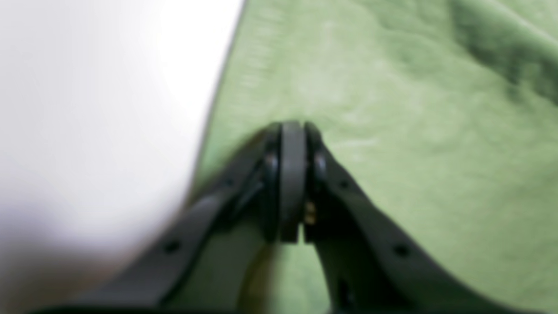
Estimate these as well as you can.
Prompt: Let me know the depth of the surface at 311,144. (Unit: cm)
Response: About 10.2 cm

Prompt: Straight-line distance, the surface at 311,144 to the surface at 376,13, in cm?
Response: About 7.2 cm

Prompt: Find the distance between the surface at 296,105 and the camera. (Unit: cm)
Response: About 12.0 cm

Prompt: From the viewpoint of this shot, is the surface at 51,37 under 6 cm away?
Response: Nope

